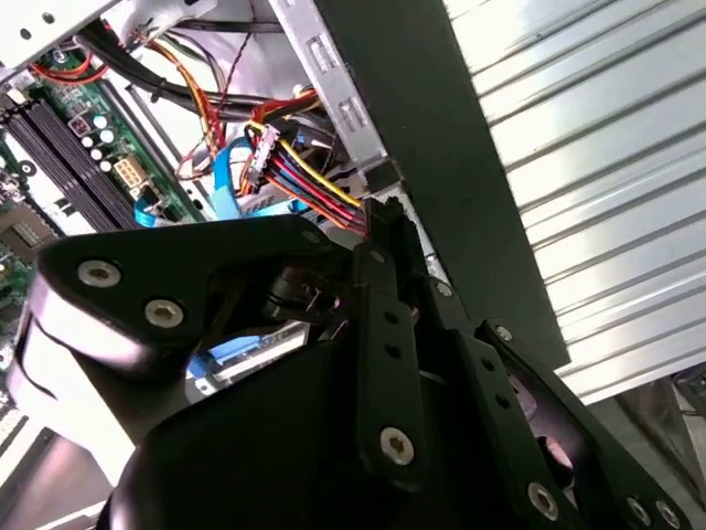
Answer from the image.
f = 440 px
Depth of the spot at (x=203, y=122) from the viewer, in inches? Approximately 9.7 inches.
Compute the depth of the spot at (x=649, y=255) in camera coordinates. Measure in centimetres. That's 38.9 centimetres.
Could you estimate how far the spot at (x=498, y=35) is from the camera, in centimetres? 29.8 centimetres from the camera.
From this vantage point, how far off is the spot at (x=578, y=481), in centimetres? Roughly 9.1 centimetres.
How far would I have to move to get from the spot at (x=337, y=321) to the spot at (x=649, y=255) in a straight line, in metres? Estimated: 0.397 metres.
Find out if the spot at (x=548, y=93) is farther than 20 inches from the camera no
